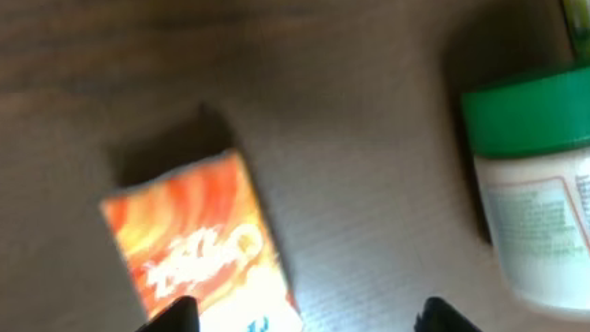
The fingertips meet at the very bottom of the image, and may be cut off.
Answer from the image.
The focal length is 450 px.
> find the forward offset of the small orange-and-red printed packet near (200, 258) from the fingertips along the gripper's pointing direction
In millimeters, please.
around 57 millimetres
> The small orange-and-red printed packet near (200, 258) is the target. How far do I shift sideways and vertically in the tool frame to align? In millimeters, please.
left: 37 millimetres, down: 28 millimetres
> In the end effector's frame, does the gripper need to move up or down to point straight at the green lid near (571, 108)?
up
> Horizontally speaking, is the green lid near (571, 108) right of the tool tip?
yes
